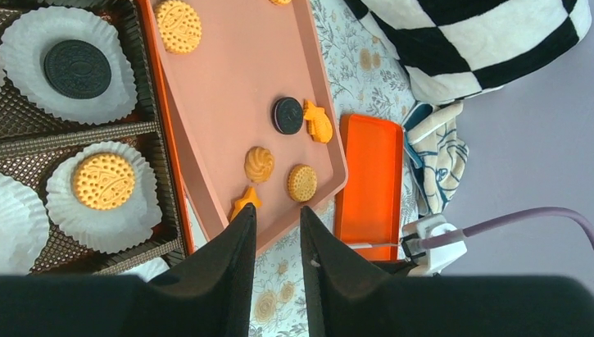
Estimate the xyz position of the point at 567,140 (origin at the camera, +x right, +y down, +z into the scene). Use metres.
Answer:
(0.527, -0.055, 0.699)

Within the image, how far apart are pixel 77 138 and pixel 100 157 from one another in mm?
39

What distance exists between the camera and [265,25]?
0.415 m

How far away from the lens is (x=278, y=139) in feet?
1.437

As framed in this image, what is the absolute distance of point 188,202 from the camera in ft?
1.191

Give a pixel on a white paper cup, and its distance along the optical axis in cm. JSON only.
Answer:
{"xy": [20, 43], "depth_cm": 24.1}

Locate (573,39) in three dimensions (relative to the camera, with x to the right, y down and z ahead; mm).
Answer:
(481, -224, 621)

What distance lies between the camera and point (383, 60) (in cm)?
66.9

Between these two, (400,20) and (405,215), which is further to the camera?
(405,215)

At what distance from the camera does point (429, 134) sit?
74.5 centimetres

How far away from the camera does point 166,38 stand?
0.306m

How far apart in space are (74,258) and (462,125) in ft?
2.640

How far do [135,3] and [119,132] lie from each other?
10.3cm

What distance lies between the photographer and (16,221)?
9.63 inches

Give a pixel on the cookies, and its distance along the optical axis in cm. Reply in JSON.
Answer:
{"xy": [179, 25], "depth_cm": 31.3}

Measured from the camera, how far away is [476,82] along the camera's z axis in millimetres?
663

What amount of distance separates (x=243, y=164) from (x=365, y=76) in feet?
1.071

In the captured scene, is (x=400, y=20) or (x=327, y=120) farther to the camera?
(x=400, y=20)

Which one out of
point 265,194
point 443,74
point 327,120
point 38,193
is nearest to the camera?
point 38,193
